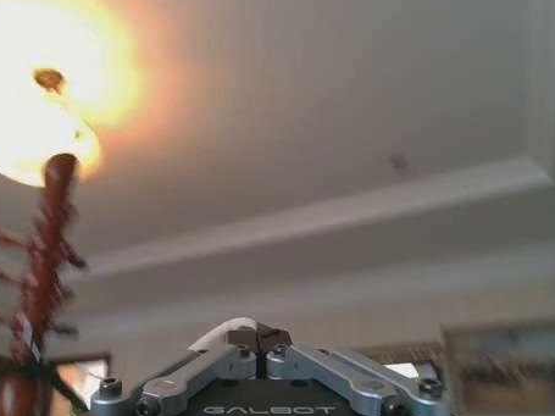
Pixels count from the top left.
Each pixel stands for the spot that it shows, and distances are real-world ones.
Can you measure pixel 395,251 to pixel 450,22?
About 1.94 m apart.
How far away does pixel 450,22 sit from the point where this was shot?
Approximately 1.95 m.
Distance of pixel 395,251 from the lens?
3.58 m or so.
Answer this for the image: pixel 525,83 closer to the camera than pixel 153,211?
Yes
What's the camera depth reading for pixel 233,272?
Maybe 3.85 m.
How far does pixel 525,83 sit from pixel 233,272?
Estimated: 2.41 m.
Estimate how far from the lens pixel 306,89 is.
Depth: 2.24 m.
